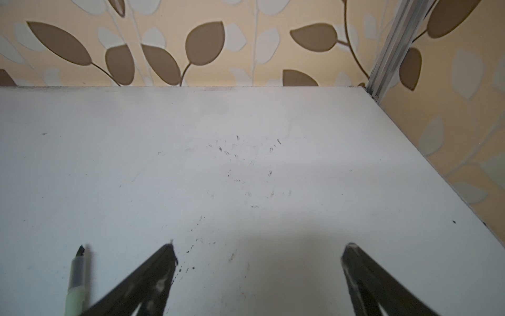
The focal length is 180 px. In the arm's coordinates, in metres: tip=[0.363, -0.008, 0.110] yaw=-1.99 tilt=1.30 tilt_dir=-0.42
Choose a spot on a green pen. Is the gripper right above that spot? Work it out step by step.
Green pen: pixel (76, 295)
Spot straight below the gripper: (254, 296)
Gap right in the picture ≈ -0.154 m
Gap up in the picture ≈ 0.001 m
Picture right, in the arm's axes = (cos(yaw), sin(yaw)) = (cos(-1.99), sin(-1.99)) = (-0.407, -0.913)
Picture up, in the arm's axes = (-sin(yaw), cos(yaw)) = (0.913, -0.407)
Move = gap right × picture right + gap up × picture up = -0.154 × (-0.407, -0.913) + 0.001 × (0.913, -0.407) = (0.064, 0.140) m
Target = tip + move = (0.363, -0.008) + (0.064, 0.140) = (0.427, 0.132) m
Length of the move = √(0.064² + 0.140²) = 0.154 m
Lined up (within 0.02 m)? 0.154 ≥ 0.02, so no
